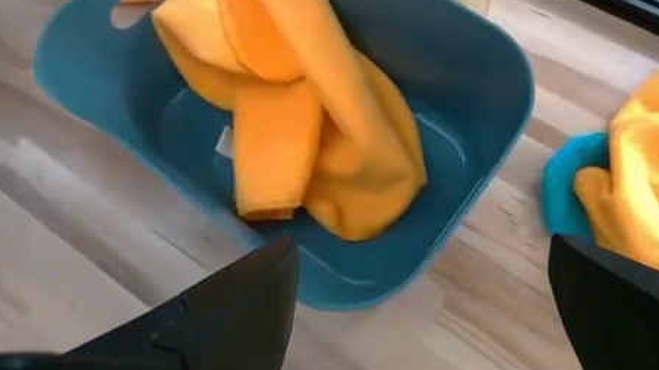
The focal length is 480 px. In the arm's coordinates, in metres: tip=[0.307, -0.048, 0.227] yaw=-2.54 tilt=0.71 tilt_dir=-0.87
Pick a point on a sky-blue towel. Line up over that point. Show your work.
Sky-blue towel: pixel (570, 180)
Going straight down, the gripper lands at: (430, 317)
Offset right in the image ≈ 0.105 m
Offset up in the image ≈ 0.095 m
Image right, in the arm's axes = (cos(yaw), sin(yaw)) = (cos(-2.54), sin(-2.54)) = (-0.824, -0.566)
Image up, in the arm's axes = (-sin(yaw), cos(yaw)) = (0.566, -0.824)
Move = offset right · image right + offset up · image up = 0.105 · (-0.824, -0.566) + 0.095 · (0.566, -0.824) = (-0.033, -0.138) m
Goal = tip + move = (0.307, -0.048) + (-0.033, -0.138) = (0.274, -0.186) m
Distance to move = √((-0.033)² + (-0.138)²) = 0.142 m
Lined up before moving (within 0.02 m)? 0.142 ≥ 0.02, so no
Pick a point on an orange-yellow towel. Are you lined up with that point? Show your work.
Orange-yellow towel: pixel (292, 114)
Going straight down, the gripper lands at: (430, 317)
Offset right in the image ≈ -0.096 m
Offset up in the image ≈ 0.139 m
Image right, in the arm's axes = (cos(yaw), sin(yaw)) = (cos(-2.54), sin(-2.54)) = (-0.824, -0.566)
Image up, in the arm's axes = (-sin(yaw), cos(yaw)) = (0.566, -0.824)
Move = offset right · image right + offset up · image up = -0.096 · (-0.824, -0.566) + 0.139 · (0.566, -0.824) = (0.158, -0.060) m
Goal = tip + move = (0.307, -0.048) + (0.158, -0.060) = (0.465, -0.108) m
Distance to move = √(0.158² + (-0.060)²) = 0.169 m
Lined up (within 0.02 m)? 0.169 ≥ 0.02, so no
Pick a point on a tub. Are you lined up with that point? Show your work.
Tub: pixel (494, 70)
Going straight down, the gripper lands at: (430, 317)
Offset right in the image ≈ 0.044 m
Offset up in the image ≈ 0.141 m
Image right, in the arm's axes = (cos(yaw), sin(yaw)) = (cos(-2.54), sin(-2.54)) = (-0.824, -0.566)
Image up, in the arm's axes = (-sin(yaw), cos(yaw)) = (0.566, -0.824)
Move = offset right · image right + offset up · image up = 0.044 · (-0.824, -0.566) + 0.141 · (0.566, -0.824) = (0.044, -0.141) m
Goal = tip + move = (0.307, -0.048) + (0.044, -0.141) = (0.351, -0.189) m
Distance to move = √(0.044² + (-0.141)²) = 0.148 m
Lined up (within 0.02 m)? 0.148 ≥ 0.02, so no
